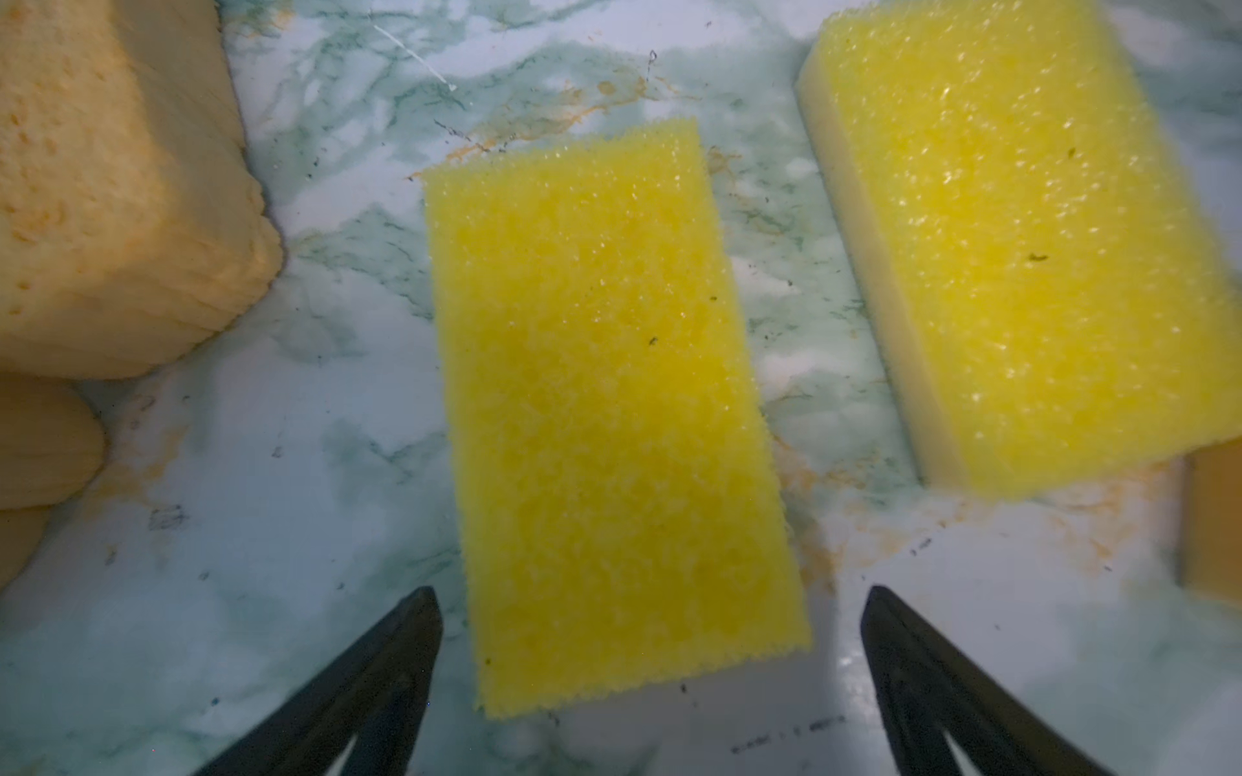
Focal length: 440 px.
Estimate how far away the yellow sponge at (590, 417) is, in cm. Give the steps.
True size ≈ 6.8 cm
Opposite edges: (452, 445), (756, 385)
Size in pixels = √((756 - 452)² + (445 - 385)²) = 310 px
Distance from the camera = focal length × true size / size in pixels = 440 × 6.8 / 310 = 9.7 cm
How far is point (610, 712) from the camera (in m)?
0.104
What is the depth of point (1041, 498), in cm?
11.1
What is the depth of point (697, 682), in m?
0.105
